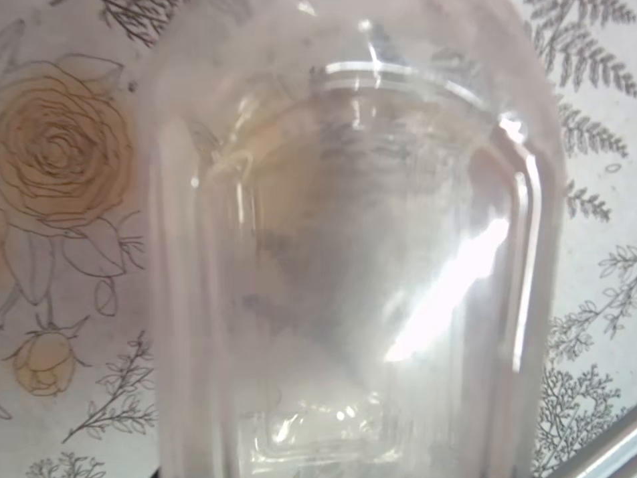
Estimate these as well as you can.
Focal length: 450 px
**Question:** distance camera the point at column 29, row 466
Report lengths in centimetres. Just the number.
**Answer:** 14.6

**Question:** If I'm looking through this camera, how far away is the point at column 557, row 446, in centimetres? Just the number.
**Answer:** 16.5

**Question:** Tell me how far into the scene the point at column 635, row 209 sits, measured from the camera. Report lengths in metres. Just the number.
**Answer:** 0.144

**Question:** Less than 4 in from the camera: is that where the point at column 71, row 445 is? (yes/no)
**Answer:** No

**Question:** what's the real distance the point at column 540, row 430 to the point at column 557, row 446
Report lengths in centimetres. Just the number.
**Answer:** 1.1

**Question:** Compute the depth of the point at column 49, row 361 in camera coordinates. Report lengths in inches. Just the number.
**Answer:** 5.4

